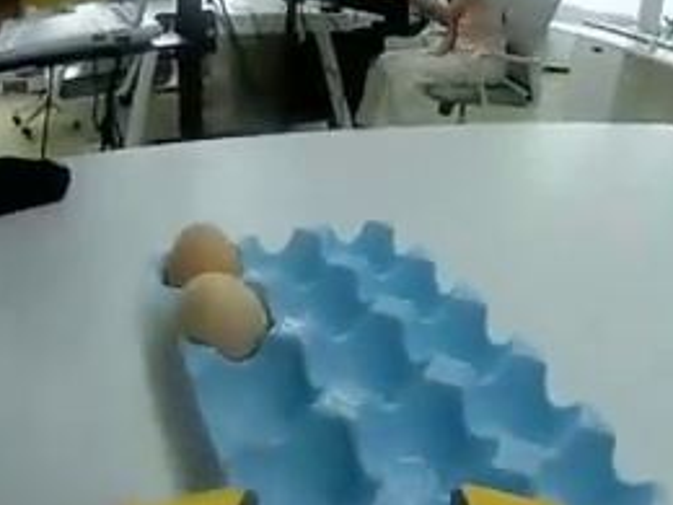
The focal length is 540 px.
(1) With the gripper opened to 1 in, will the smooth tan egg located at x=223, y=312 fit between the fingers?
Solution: No
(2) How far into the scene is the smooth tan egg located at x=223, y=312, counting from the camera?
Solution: 22.0 cm
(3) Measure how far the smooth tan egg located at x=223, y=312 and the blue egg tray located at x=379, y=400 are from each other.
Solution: 7.3 cm
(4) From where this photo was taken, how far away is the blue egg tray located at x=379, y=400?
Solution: 20.9 cm
